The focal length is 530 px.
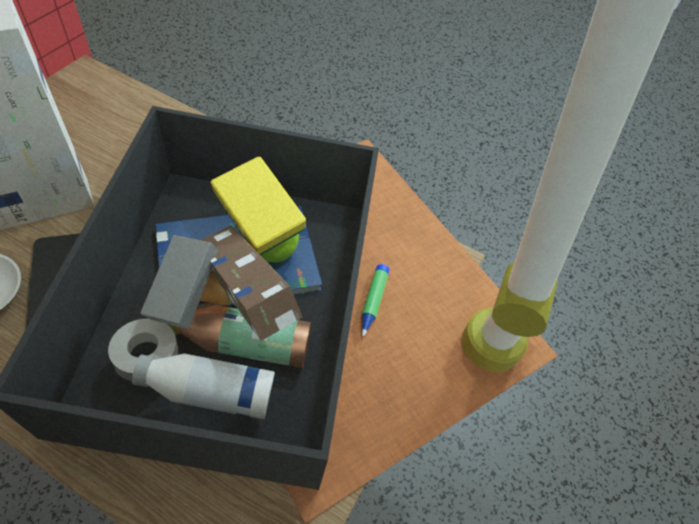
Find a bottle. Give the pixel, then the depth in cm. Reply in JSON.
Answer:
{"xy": [242, 341], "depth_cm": 59.5}

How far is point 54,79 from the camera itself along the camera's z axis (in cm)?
88.0

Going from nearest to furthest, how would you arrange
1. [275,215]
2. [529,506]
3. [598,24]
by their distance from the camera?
[598,24], [275,215], [529,506]

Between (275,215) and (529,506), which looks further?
(529,506)

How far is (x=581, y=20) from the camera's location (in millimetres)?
2486

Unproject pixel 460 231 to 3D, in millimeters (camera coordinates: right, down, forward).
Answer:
(346, -94, 1665)

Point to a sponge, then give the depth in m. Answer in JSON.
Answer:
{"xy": [259, 205], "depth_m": 0.625}

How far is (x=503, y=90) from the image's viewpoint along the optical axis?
2109 millimetres

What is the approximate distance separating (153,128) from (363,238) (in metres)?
0.32

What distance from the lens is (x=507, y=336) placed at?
61.4cm

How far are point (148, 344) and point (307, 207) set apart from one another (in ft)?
0.95

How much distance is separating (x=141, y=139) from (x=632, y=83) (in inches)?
21.39

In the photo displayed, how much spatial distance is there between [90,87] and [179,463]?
64.4cm

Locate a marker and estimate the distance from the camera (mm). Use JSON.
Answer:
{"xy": [374, 296], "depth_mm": 683}

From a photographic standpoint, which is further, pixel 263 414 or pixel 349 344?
pixel 349 344

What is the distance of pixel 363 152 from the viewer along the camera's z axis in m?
0.69

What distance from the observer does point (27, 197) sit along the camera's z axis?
680 millimetres

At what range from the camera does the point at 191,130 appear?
70.8cm

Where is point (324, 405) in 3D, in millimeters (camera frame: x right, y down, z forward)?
(-29, 165, 610)

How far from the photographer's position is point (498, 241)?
166.0cm
